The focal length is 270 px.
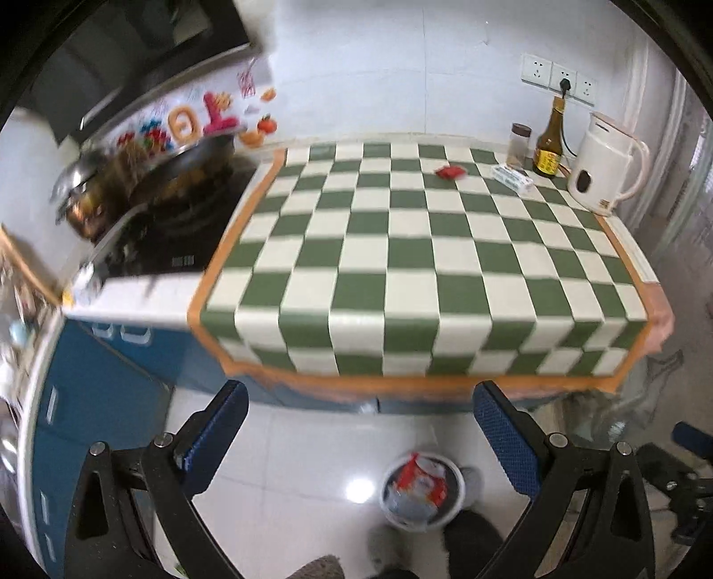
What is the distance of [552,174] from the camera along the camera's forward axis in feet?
1.870

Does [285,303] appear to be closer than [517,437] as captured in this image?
No

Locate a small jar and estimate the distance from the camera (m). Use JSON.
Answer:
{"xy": [518, 145], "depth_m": 0.564}

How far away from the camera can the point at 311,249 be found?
45.4 cm

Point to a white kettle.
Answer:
(604, 165)

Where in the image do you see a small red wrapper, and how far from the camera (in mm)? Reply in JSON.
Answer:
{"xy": [450, 173], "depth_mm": 555}

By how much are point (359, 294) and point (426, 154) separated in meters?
0.512

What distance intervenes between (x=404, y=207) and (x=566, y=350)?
0.408 m

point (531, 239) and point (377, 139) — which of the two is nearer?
point (531, 239)

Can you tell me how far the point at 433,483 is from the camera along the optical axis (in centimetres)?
65.1

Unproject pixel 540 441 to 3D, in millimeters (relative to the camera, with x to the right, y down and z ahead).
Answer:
(59, 45, 66)

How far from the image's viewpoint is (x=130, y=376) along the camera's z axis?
84.7 centimetres

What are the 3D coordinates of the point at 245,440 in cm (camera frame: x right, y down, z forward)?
(-49.1, 59.9, 99.9)

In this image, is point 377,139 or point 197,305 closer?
point 197,305

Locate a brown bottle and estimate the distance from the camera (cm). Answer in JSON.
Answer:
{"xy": [549, 143], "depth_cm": 50.9}

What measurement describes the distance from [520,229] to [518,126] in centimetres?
35.5

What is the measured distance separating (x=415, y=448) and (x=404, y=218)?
2.828 ft

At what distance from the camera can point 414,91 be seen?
552mm

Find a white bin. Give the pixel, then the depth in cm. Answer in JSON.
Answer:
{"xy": [459, 490], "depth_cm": 61.9}

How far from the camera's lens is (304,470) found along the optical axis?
918 millimetres

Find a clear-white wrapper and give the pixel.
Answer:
[511, 177]

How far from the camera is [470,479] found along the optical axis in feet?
2.723

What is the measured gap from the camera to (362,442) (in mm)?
974
